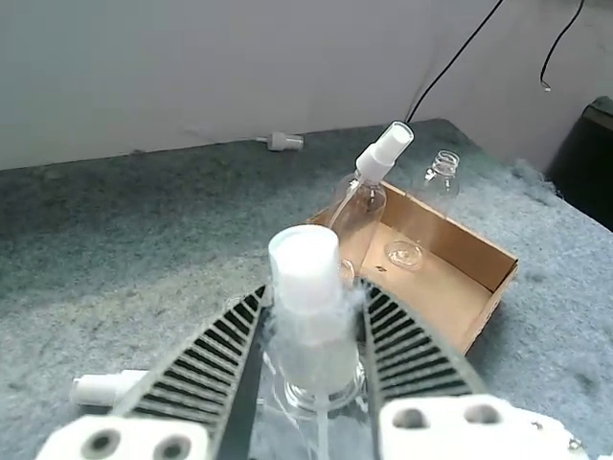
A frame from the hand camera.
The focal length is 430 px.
For this image, determine the depth of the spot at (x=497, y=369). I need it in centimeters. A rough figure will do. Number only. 34
What's the distance to the spot at (x=133, y=63) from the camera position? I need it in centimeters. A rough figure will do. Number only. 40
hey which is further back, the spot at (x=111, y=303) or the spot at (x=457, y=312) spot at (x=457, y=312)
